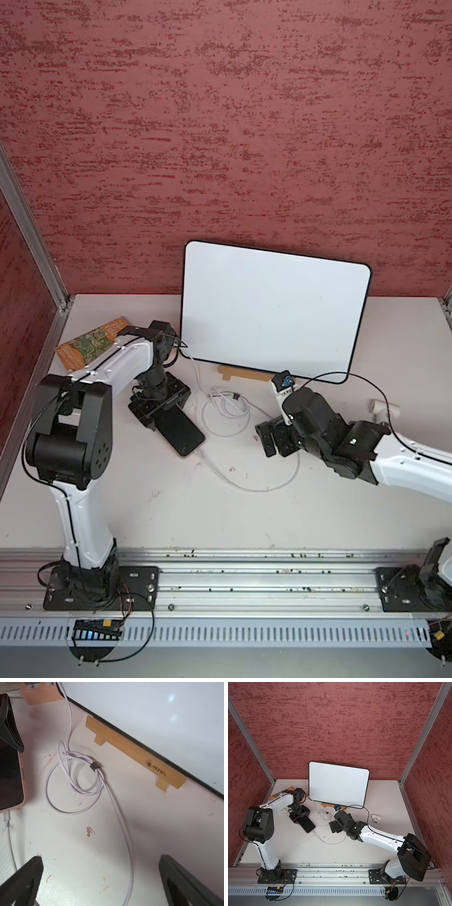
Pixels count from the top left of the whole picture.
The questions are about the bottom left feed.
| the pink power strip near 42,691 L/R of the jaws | Left. |
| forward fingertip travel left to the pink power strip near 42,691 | 32.6 cm. |
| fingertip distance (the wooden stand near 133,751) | 16.5 cm. |
